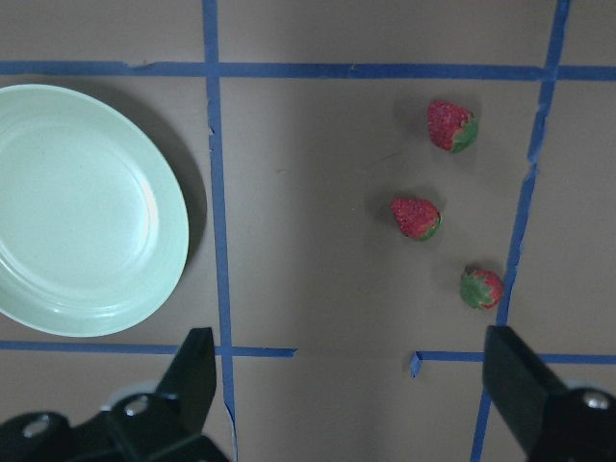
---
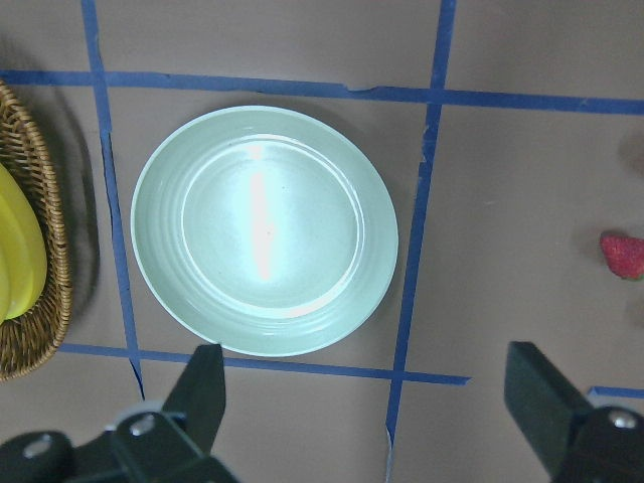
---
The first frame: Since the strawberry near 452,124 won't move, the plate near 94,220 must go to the right in the image to meet it.
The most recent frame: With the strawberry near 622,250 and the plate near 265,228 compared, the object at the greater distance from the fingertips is the strawberry.
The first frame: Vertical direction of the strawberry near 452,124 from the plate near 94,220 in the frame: up
